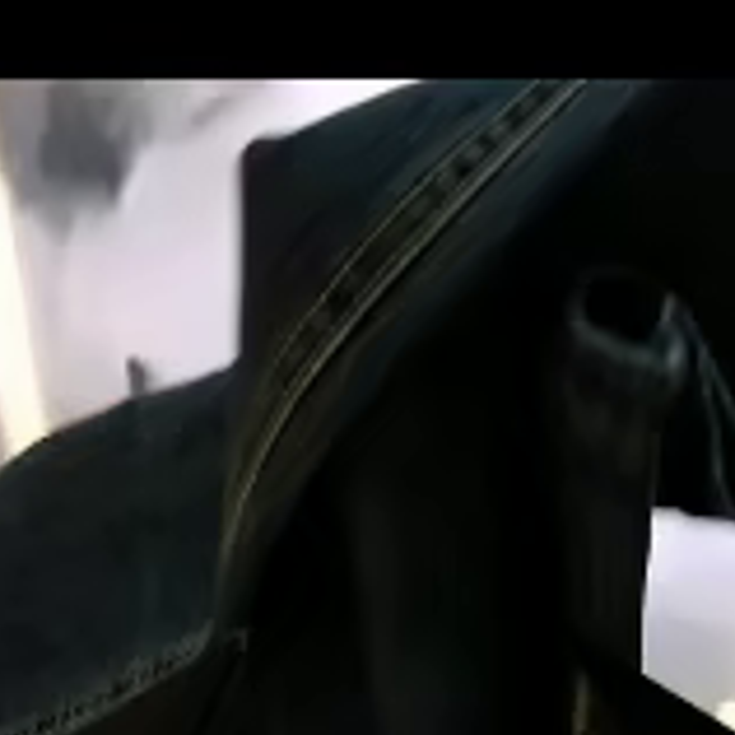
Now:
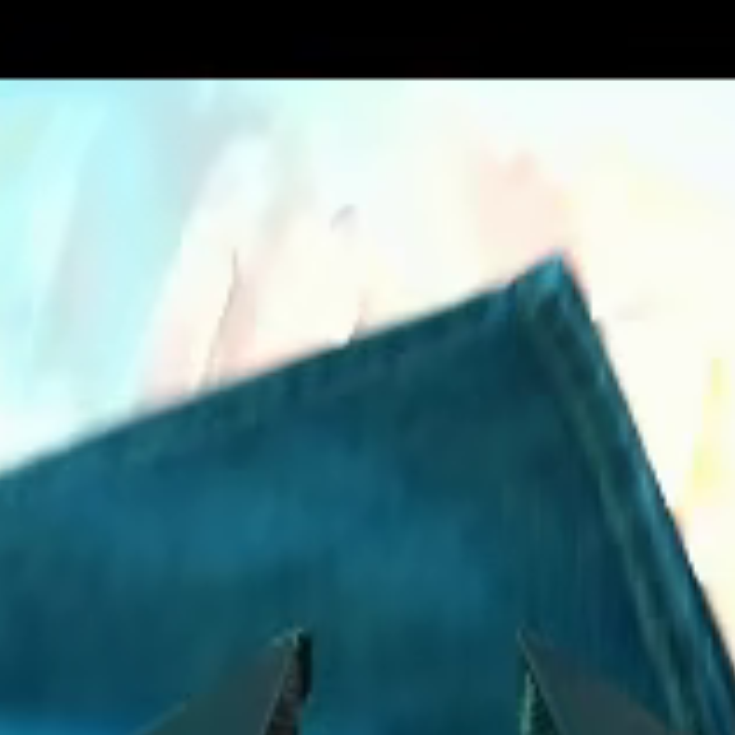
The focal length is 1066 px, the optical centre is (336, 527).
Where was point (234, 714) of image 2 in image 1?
on the gripper
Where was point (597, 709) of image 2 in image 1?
on the gripper
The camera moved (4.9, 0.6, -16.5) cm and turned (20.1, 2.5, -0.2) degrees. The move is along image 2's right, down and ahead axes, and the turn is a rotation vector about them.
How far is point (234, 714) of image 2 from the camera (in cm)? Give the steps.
Match in image 1: it moves with the camera, so can't triangulate
Depth: about 14.1 cm
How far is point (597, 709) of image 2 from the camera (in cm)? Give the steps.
Match in image 1: it moves with the camera, so can't triangulate
Depth: about 14.3 cm
